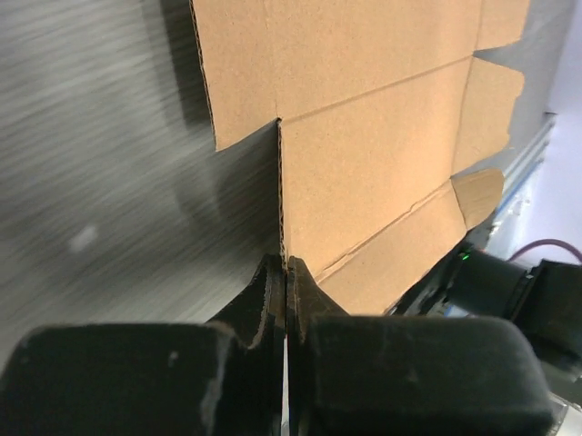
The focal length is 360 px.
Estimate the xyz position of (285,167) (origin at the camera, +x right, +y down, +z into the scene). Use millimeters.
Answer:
(-3, -22, 148)

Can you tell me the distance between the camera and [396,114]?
0.194 m

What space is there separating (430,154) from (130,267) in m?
0.203

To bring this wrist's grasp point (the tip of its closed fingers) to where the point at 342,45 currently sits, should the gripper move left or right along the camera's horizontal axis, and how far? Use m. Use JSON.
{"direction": "right", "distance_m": 0.024}

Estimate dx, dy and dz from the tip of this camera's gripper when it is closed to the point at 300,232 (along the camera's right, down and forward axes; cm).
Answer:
(0.7, -1.2, 1.9)

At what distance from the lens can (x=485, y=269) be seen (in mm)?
328

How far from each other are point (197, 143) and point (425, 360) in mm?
100

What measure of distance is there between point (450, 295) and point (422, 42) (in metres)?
0.247

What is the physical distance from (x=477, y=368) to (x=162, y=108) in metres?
0.100

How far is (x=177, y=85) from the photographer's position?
0.340 feet

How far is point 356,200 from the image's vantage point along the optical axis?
194 mm

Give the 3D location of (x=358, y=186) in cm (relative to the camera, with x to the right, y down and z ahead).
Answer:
(3.6, -1.8, 19.1)

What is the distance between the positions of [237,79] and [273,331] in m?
0.079

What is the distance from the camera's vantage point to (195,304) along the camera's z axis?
14.0 cm

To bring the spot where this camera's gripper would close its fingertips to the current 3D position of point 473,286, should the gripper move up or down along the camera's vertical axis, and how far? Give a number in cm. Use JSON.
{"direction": "down", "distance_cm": 4.3}

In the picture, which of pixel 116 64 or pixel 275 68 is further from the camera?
pixel 275 68

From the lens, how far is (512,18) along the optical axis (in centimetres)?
26.3

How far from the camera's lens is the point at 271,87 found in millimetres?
126

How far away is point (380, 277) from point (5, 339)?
0.625ft

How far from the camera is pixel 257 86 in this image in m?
0.121

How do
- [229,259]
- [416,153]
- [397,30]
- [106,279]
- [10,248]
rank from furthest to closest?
[416,153], [397,30], [229,259], [106,279], [10,248]

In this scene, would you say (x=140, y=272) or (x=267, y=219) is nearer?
(x=140, y=272)

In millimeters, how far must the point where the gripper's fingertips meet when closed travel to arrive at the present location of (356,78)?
89

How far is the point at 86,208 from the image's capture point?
0.098 meters

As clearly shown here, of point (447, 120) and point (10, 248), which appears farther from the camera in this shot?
point (447, 120)

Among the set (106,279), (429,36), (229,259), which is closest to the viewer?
(106,279)

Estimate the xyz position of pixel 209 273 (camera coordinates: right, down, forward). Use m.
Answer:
(-0.032, 0.021, 0.139)
